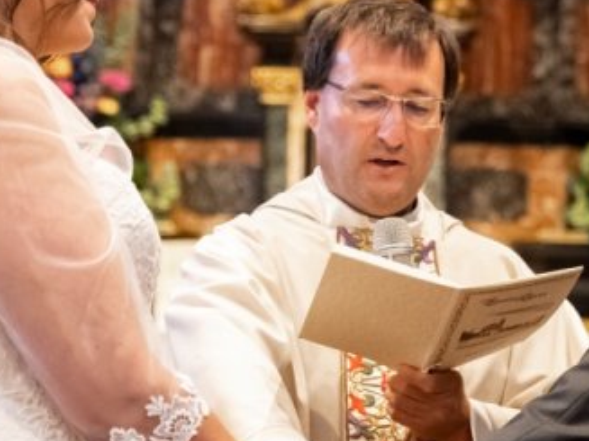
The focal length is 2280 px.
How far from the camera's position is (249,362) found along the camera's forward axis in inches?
142

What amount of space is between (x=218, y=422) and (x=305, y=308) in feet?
3.36

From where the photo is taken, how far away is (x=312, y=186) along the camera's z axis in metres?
3.97

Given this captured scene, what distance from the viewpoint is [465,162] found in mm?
6751

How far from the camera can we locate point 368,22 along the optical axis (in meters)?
3.84

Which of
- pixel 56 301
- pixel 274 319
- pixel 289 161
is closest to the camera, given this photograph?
pixel 56 301

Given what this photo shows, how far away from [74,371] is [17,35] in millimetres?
462

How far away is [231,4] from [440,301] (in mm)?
3827

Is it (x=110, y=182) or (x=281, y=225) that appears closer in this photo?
(x=110, y=182)

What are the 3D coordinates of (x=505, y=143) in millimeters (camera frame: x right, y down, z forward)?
(629, -232, 6793)

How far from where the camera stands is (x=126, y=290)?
108 inches

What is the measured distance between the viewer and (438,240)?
156 inches

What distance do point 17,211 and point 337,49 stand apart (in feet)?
4.26

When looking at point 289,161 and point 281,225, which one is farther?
point 289,161

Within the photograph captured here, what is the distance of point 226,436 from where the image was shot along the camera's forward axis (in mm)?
2838

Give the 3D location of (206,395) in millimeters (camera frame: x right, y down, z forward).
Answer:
(-136, 271, 3554)

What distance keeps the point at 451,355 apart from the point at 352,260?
1.07ft

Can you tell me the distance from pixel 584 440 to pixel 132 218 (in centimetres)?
85

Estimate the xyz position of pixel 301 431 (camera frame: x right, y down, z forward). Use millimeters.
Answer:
(12, 345, 3744)

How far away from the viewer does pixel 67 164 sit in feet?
8.86

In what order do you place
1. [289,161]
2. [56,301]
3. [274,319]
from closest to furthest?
[56,301]
[274,319]
[289,161]

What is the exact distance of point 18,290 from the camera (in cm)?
267

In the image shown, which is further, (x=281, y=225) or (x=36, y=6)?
(x=281, y=225)
